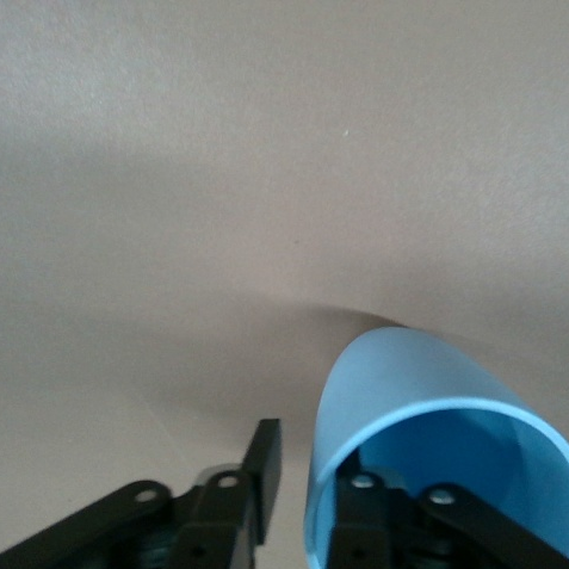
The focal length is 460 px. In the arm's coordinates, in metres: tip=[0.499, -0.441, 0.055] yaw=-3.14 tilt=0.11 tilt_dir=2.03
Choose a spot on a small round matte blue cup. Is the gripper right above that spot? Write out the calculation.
Small round matte blue cup: pixel (433, 434)
Spot straight below the gripper: (306, 466)
Error right in the picture ~ 0.058 m
Error up in the picture ~ -0.012 m (measured parallel to the ground, though from here the point appears above the landing spot)
Picture right, in the arm's axes = (cos(yaw), sin(yaw)) = (cos(-3.14), sin(-3.14)) = (-1.000, -0.002)
Picture up, in the arm's axes = (-sin(yaw), cos(yaw)) = (0.002, -1.000)
Move = error right * picture right + error up * picture up = 0.058 * (-1.000, -0.002) + (-0.012) * (0.002, -1.000) = (-0.058, 0.012) m
Target = tip + move = (0.499, -0.441) + (-0.058, 0.012) = (0.441, -0.429) m
Distance to move = sqrt((-0.058)**2 + 0.012**2) = 0.059 m
Lined up (within 0.02 m)? 0.059 >= 0.02, so no
